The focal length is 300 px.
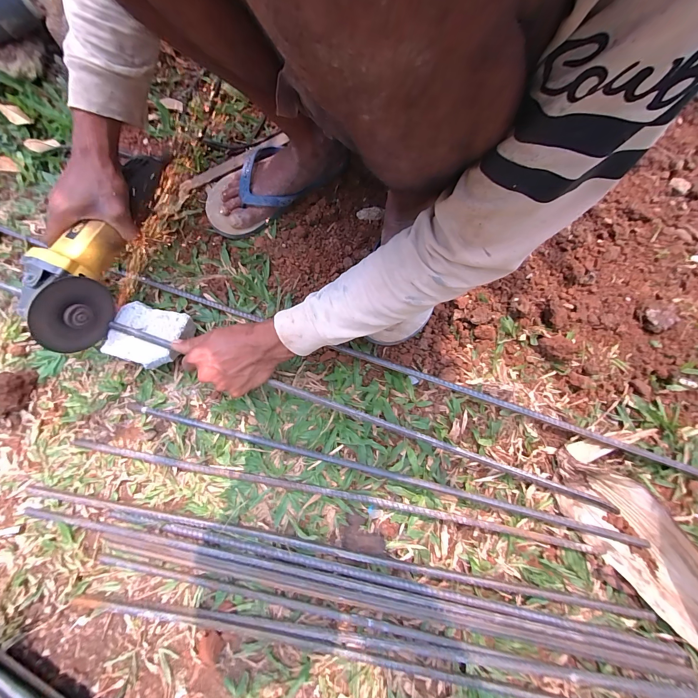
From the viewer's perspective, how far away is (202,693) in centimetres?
36.0

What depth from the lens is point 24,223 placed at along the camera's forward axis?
1.694ft

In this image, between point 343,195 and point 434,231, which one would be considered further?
point 343,195

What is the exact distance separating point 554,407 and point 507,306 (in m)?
0.16

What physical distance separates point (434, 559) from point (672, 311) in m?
0.52

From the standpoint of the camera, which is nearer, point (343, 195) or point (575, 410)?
point (575, 410)

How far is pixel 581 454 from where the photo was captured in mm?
416

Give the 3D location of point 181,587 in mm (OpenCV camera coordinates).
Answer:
(-213, 304, 387)

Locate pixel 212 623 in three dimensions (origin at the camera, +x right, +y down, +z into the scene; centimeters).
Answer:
(-16.1, 32.4, 35.8)

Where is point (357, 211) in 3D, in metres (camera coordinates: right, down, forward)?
(0.014, -0.240, 0.529)

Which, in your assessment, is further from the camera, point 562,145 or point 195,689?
point 195,689

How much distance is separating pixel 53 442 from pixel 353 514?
16.85 inches

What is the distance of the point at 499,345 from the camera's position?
46.3 cm

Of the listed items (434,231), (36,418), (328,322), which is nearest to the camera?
(434,231)

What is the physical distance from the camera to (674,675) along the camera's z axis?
0.35 m

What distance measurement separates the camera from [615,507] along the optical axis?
1.288ft

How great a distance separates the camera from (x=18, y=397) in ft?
1.38

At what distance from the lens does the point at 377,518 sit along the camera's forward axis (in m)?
0.41

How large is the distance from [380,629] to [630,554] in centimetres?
32.6

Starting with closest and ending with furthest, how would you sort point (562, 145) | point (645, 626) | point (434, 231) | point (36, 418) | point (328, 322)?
point (562, 145) → point (434, 231) → point (328, 322) → point (645, 626) → point (36, 418)

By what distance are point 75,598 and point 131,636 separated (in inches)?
3.24

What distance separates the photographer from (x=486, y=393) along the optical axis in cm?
43.6

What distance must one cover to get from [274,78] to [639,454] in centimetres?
63.1
